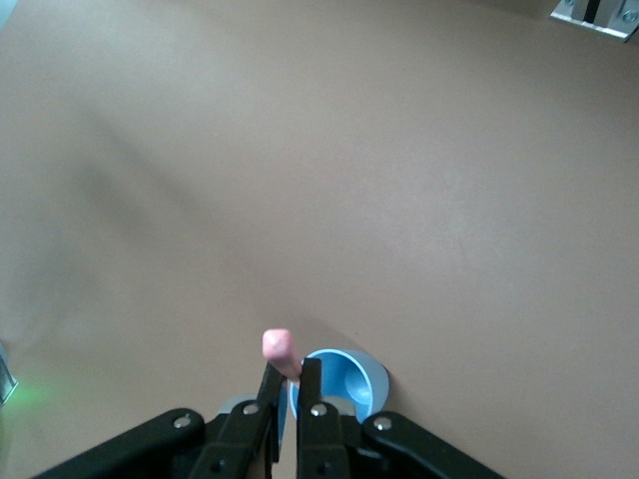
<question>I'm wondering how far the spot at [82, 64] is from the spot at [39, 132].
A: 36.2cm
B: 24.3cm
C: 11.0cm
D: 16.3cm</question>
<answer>D</answer>
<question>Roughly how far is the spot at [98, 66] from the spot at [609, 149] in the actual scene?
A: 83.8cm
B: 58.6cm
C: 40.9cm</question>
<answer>A</answer>
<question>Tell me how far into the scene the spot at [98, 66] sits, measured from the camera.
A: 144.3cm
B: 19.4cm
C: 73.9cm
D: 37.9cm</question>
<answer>C</answer>
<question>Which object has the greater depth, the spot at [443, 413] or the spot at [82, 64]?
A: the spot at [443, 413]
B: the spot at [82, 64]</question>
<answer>B</answer>
